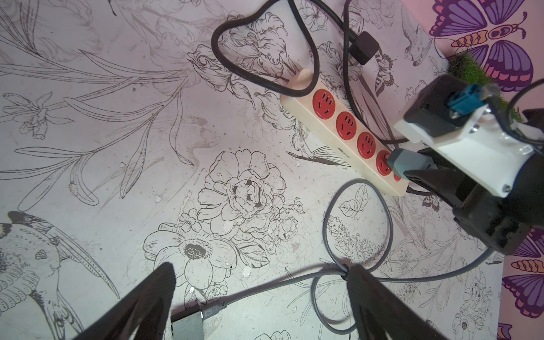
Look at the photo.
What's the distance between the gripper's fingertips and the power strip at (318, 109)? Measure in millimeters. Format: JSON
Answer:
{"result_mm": 203}
